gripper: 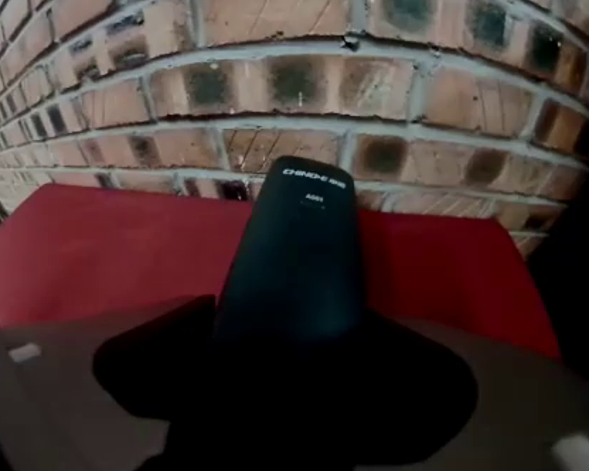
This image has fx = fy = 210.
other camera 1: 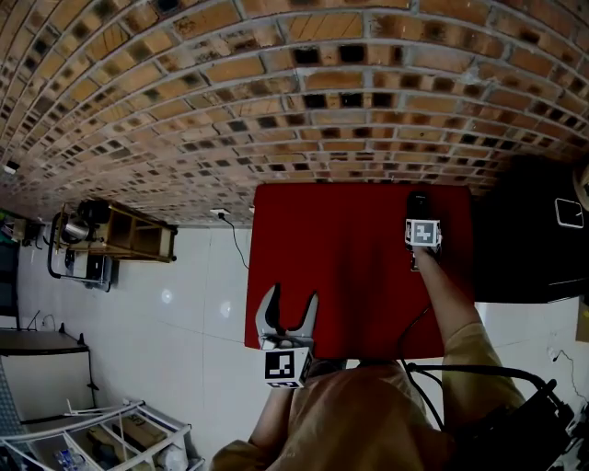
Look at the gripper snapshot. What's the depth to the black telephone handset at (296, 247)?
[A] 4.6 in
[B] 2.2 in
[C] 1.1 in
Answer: [A]
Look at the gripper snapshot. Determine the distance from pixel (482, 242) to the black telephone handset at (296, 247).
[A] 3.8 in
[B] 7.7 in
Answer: [B]
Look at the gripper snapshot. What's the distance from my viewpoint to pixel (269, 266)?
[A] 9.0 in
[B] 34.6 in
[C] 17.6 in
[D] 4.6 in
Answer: [D]
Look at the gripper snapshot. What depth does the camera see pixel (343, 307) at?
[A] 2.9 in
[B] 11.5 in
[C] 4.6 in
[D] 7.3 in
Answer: [C]
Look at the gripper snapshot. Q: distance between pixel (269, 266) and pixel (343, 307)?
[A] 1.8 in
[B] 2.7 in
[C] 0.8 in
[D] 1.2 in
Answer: [A]
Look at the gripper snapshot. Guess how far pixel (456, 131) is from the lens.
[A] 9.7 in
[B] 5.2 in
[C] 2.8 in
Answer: [B]
